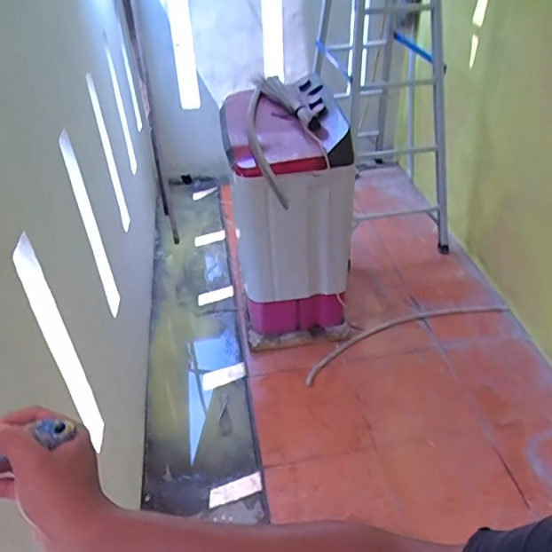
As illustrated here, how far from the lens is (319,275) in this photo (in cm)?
178.5

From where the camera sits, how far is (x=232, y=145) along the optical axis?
166.9 cm

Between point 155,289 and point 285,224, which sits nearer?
point 285,224

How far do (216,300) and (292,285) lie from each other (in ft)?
1.812

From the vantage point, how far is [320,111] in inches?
65.35

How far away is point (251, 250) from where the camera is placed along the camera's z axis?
1786 millimetres

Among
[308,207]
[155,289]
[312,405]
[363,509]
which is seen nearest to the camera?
[308,207]

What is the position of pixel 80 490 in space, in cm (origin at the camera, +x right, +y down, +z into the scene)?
(-15.5, 16.9, 40.8)

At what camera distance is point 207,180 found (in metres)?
2.878

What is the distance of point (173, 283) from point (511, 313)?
1.472 m

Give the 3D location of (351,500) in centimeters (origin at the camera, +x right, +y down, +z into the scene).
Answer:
(24.3, 71.7, 165.1)

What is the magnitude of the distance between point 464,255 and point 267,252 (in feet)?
3.769

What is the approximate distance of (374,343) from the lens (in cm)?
199.7

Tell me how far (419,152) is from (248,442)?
1404 mm

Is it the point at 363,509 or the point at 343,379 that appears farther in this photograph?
the point at 343,379

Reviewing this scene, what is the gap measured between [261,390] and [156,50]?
164.7 cm

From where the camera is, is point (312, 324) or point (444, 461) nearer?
point (444, 461)

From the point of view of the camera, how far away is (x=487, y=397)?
1.820m

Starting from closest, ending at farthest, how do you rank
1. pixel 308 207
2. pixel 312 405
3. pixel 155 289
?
pixel 308 207 < pixel 312 405 < pixel 155 289

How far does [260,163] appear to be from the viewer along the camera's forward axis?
60.47 inches

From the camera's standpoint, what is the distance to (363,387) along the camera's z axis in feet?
6.135

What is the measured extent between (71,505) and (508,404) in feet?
5.669

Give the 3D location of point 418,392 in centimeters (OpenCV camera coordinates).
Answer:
(51.6, 42.2, 186.7)
